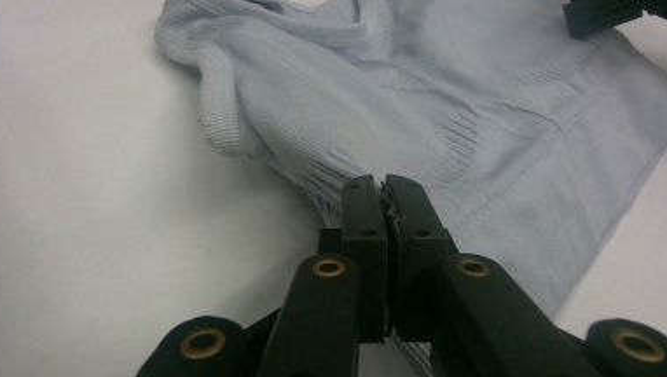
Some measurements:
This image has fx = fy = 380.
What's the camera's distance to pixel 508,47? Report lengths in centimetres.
26 cm

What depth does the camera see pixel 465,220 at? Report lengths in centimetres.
17 cm

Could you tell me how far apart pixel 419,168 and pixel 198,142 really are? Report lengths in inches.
5 in

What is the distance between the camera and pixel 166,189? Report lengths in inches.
8 in

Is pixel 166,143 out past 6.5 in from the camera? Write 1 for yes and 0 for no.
1

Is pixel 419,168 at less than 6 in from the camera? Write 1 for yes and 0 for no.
0

